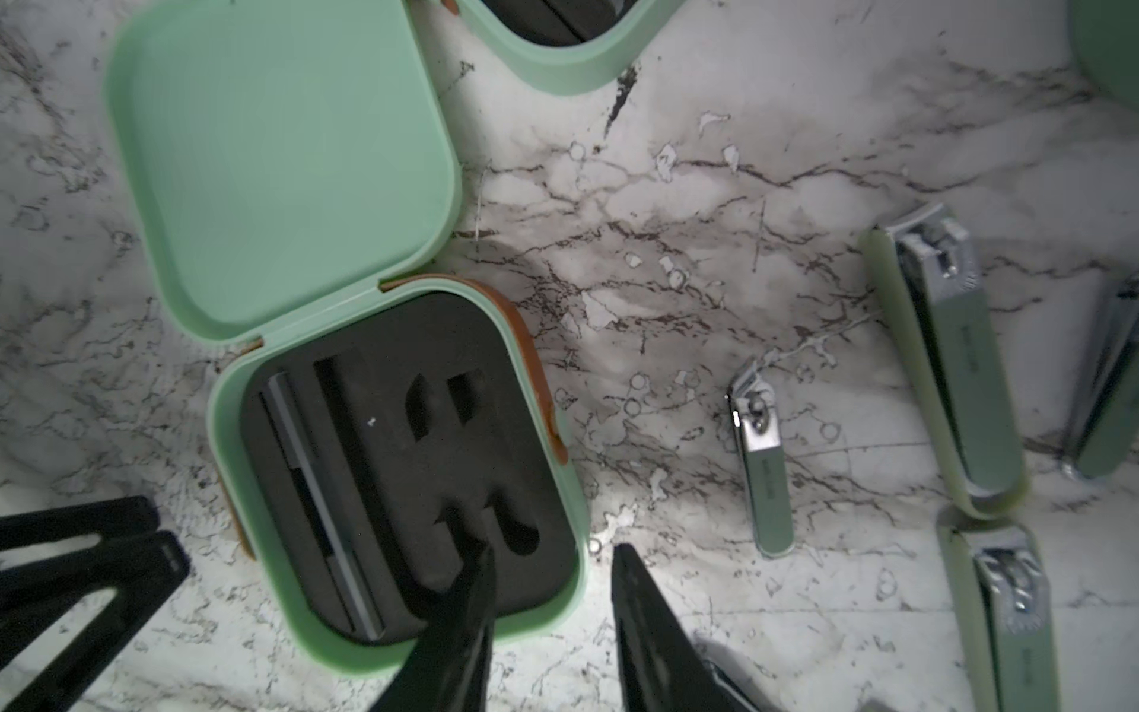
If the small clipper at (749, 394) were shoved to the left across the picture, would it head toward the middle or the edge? the middle
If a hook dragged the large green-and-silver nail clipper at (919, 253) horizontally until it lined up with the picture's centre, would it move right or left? left
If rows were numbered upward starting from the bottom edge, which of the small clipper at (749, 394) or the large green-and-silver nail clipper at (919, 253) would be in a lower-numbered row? the small clipper
